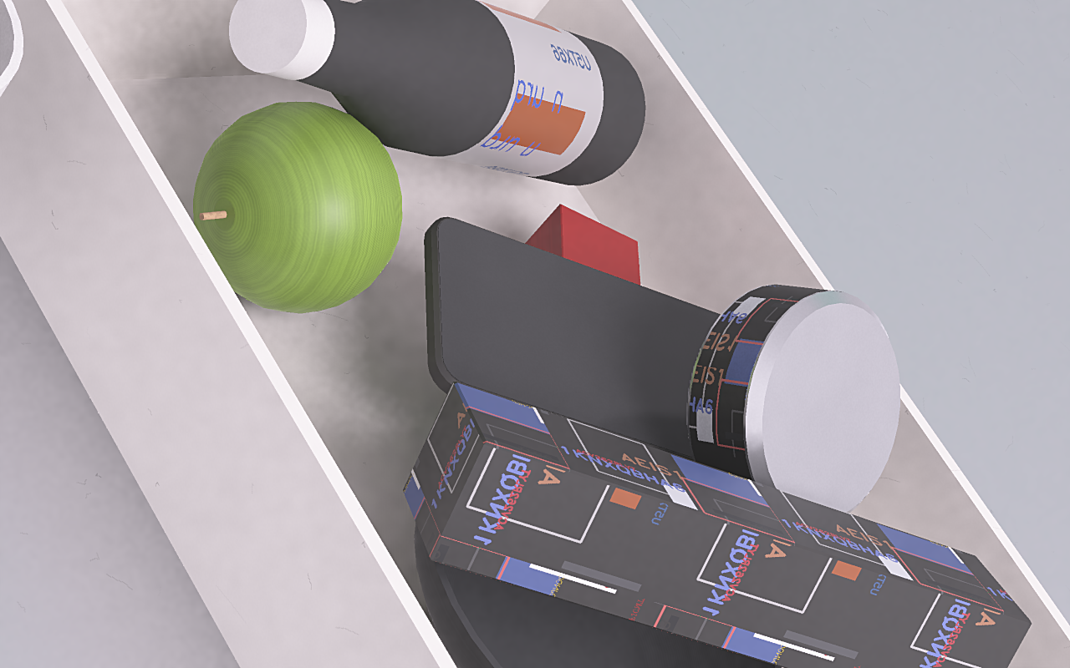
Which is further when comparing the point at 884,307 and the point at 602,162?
the point at 884,307

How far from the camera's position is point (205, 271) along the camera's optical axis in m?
0.740

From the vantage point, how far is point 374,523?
0.820 meters

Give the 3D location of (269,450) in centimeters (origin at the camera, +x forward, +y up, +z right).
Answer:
(72.9, -3.6, -8.1)

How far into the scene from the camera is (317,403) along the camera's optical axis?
0.842 metres

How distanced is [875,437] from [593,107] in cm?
17.1

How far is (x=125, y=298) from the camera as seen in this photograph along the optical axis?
0.767m

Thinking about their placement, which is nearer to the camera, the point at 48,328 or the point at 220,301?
the point at 220,301

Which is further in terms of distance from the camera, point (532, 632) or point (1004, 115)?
point (1004, 115)

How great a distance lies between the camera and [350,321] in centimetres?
88.1

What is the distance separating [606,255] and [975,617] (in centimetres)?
22.2

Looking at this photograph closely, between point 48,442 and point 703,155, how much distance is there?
1.074 ft

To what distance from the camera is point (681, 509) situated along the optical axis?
75.2 centimetres

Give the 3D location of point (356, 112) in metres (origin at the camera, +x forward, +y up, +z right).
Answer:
(0.834, 0.077, -0.062)

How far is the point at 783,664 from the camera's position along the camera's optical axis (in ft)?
2.570

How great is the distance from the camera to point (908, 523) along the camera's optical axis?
3.049ft

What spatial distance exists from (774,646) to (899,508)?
168 mm
